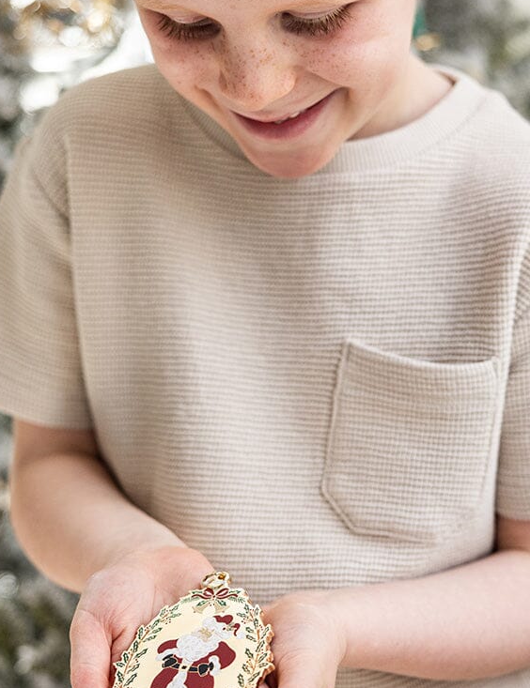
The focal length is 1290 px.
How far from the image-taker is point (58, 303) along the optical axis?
90cm

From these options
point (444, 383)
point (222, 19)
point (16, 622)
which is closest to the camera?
point (222, 19)

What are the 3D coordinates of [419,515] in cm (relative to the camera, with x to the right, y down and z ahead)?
(10, 11, 84)

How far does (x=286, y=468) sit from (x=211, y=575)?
13 cm

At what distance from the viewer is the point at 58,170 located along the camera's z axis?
885 millimetres

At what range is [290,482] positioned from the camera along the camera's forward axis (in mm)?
837

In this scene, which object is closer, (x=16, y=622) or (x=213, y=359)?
(x=213, y=359)

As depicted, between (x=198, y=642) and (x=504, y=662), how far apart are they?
25 centimetres

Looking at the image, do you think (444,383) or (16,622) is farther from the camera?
(16,622)

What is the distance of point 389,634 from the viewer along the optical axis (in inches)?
30.6

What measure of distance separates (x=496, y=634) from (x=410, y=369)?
17cm

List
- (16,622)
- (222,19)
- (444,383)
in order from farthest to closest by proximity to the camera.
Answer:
(16,622) > (444,383) > (222,19)

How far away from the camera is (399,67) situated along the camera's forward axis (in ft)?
2.46

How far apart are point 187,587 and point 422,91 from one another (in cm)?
37

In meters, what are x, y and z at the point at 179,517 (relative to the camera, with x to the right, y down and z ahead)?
(-0.06, 0.11, 0.86)

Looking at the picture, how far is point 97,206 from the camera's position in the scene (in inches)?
34.1

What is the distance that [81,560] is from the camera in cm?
84

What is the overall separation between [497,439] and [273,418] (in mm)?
143

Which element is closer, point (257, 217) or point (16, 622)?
point (257, 217)

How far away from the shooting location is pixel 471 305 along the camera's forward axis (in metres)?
0.82

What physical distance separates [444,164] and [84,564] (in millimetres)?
348

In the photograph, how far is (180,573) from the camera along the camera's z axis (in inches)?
29.8

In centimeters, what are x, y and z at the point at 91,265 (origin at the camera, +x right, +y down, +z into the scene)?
(-12, -5, 87)
